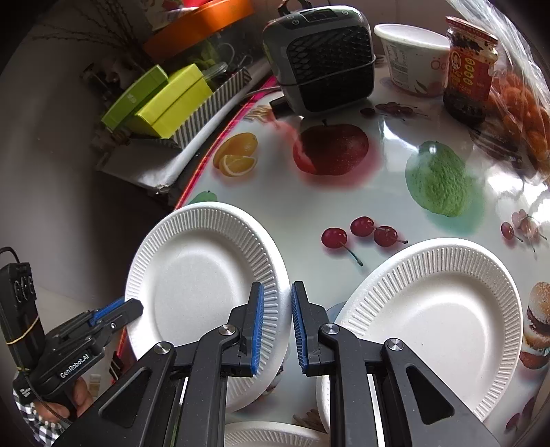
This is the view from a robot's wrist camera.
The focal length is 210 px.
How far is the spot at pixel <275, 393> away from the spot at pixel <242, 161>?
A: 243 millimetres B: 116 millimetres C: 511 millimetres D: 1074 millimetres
A: 243 millimetres
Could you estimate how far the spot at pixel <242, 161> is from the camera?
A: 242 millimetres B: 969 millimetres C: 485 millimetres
A: 242 millimetres
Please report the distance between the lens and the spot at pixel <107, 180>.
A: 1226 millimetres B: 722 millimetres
B: 722 millimetres
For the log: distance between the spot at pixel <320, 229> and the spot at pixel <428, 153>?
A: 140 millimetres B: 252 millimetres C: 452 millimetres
A: 140 millimetres
